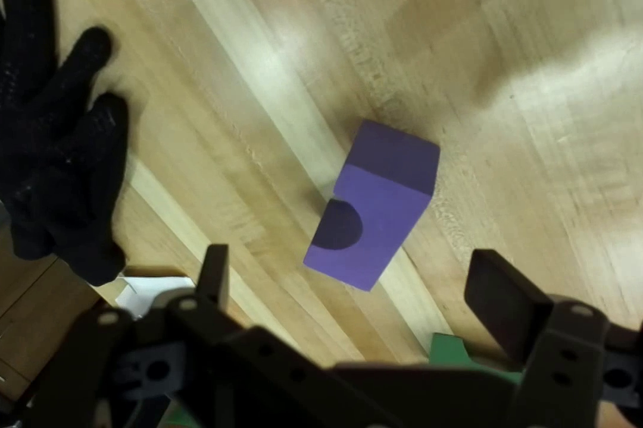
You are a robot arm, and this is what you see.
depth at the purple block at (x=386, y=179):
0.178 meters
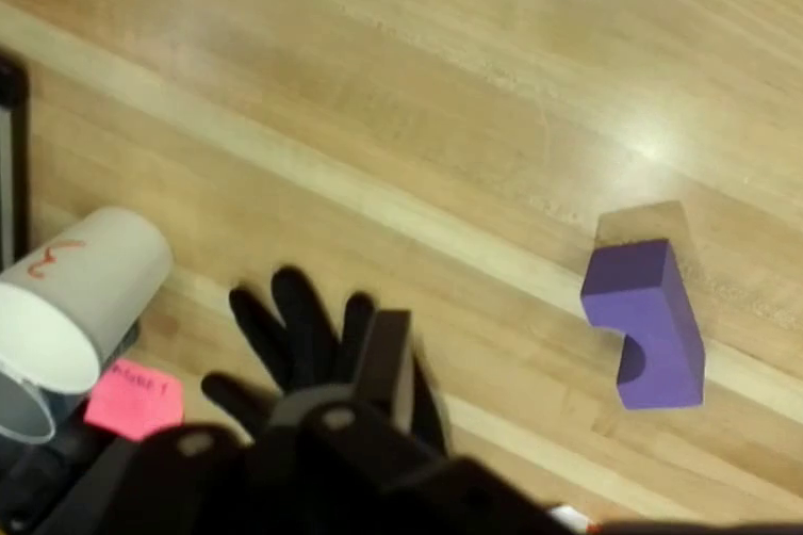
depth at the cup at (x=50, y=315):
0.409 meters
